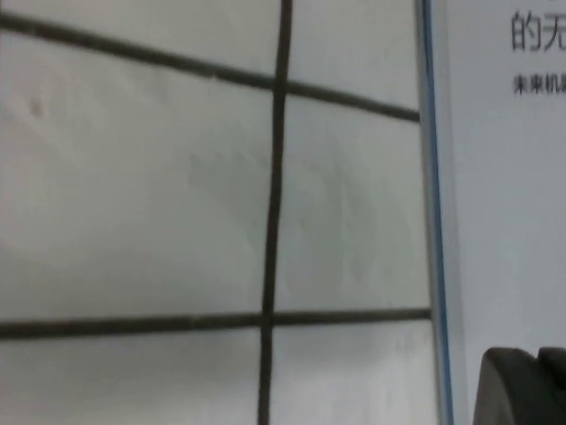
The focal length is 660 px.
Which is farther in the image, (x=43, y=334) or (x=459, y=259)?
(x=459, y=259)

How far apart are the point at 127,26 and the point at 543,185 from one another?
12.7cm

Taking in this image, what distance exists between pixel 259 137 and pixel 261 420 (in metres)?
0.06

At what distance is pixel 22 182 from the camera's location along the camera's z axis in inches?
4.48

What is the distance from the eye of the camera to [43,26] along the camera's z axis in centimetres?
11.7

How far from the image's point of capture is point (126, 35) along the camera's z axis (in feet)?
0.41

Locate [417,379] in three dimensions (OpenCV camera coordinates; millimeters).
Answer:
(34, 42, 168)

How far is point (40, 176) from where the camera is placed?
116 mm

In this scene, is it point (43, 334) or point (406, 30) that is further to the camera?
point (406, 30)

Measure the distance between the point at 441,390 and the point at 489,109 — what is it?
7.6 centimetres

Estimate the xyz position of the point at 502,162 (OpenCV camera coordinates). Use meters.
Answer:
(0.060, -0.014, 0.184)

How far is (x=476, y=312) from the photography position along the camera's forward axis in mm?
176

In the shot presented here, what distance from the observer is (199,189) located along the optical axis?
13.4 cm

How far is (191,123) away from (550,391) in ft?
0.27

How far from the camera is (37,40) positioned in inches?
4.59

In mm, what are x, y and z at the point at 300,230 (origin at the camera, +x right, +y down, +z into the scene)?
(4, 4, 149)

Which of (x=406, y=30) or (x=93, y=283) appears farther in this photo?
(x=406, y=30)

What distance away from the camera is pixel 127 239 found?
0.402 feet

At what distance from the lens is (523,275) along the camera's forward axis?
7.33 inches

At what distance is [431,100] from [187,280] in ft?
0.27
